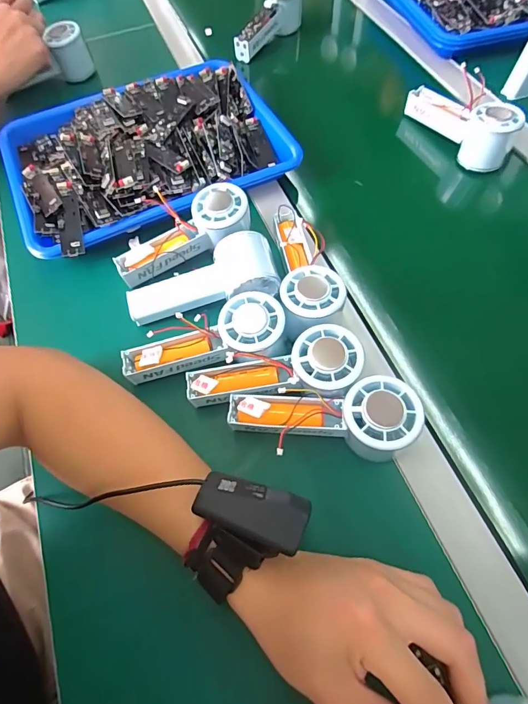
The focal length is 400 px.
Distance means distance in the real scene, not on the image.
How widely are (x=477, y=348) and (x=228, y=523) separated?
1129 mm

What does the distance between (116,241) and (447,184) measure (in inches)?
17.66

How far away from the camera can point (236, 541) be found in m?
0.253

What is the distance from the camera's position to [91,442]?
28.2 centimetres

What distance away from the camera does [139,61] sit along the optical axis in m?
0.688

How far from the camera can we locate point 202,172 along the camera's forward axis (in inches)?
18.14

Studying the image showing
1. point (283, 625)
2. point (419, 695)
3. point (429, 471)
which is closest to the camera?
point (419, 695)

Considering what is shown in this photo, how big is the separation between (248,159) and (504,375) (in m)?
0.965

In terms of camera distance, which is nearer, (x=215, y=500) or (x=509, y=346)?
(x=215, y=500)

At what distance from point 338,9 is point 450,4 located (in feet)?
0.939

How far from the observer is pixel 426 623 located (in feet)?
0.767

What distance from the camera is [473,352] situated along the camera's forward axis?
1.184 meters

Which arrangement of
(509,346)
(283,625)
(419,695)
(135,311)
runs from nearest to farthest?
1. (419,695)
2. (283,625)
3. (135,311)
4. (509,346)

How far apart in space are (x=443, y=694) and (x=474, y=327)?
1153mm

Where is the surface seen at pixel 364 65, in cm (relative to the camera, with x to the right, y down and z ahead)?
(21.7, -63.0, 86.9)

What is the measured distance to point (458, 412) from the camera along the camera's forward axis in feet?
3.967

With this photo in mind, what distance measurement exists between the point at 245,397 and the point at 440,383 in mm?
1079

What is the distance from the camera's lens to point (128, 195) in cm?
42.8

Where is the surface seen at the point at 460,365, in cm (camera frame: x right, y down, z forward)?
(57.4, 3.6, 121.4)

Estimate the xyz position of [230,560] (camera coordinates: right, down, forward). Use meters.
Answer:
(-0.022, 0.133, 0.261)

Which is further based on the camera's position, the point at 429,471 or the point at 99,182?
the point at 99,182

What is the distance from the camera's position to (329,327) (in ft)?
1.110
